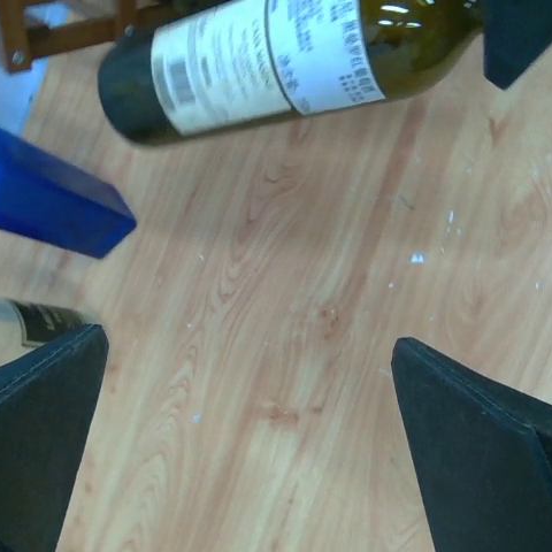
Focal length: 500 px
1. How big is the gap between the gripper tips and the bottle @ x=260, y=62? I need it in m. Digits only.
0.156
